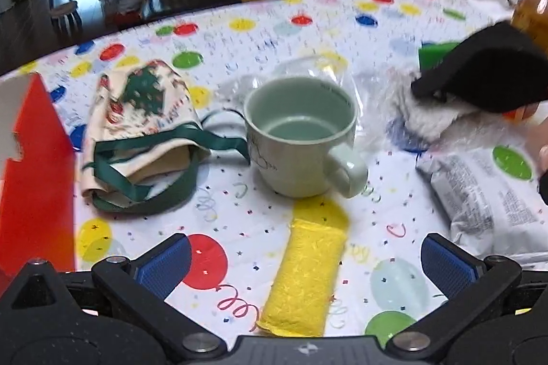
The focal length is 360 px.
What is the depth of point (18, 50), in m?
2.095
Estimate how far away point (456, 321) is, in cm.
6.2
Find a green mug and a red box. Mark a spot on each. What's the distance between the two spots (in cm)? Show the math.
Green mug: at (301, 120), depth ≈ 31.2 cm
Red box: at (0, 152), depth ≈ 27.5 cm
Difference in the image plane ≈ 31.9 cm
Depth difference = 31.2 - 27.5 = 3.7 cm
Distance = √(difference in the image plane² + depth difference²) = √(31.9² + 3.7²) = 32.1 cm
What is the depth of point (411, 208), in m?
0.293
